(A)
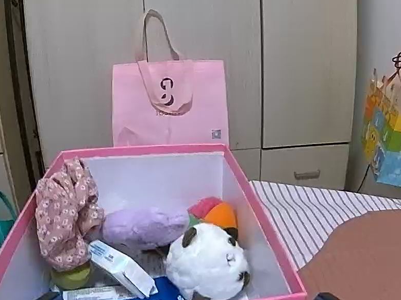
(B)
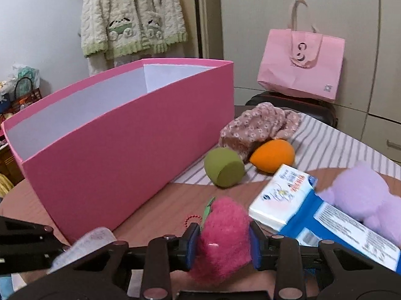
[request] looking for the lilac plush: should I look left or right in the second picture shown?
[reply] right
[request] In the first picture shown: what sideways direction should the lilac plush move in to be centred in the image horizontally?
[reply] right
